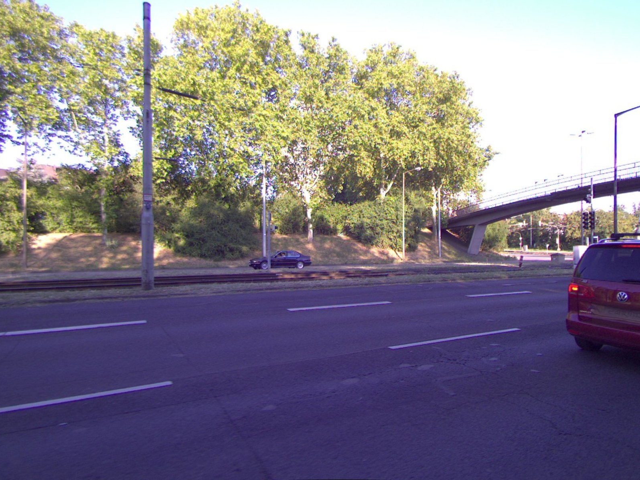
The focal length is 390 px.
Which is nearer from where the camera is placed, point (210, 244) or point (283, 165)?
point (210, 244)

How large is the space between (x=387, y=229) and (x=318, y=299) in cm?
3882

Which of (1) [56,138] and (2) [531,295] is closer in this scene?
(2) [531,295]

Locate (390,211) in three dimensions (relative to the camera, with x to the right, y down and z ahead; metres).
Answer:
(8.49, -3.33, 46.66)

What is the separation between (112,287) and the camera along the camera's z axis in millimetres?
10716

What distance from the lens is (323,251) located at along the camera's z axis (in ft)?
138

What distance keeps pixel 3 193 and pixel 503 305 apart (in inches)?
1424

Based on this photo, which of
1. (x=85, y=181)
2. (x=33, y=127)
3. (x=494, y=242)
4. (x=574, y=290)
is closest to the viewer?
(x=574, y=290)

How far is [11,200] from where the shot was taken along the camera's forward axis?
3128cm

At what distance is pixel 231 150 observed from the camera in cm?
3404

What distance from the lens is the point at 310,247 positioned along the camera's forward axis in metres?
42.0

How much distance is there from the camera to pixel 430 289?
11.4 metres

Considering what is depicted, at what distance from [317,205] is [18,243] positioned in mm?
29707

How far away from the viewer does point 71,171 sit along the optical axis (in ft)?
127

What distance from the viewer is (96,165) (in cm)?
4076

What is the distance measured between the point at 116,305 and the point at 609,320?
864 centimetres

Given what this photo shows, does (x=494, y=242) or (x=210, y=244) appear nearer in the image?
(x=210, y=244)

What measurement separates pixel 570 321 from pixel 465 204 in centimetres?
5908

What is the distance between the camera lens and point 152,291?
10419 mm

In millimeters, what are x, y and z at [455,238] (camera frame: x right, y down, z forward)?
(20580, -271, 58385)

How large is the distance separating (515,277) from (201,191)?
3088cm

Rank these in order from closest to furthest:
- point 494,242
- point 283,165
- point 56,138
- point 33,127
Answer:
1. point 33,127
2. point 56,138
3. point 283,165
4. point 494,242

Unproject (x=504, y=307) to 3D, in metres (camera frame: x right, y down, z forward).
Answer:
(4.07, 1.44, 8.46)
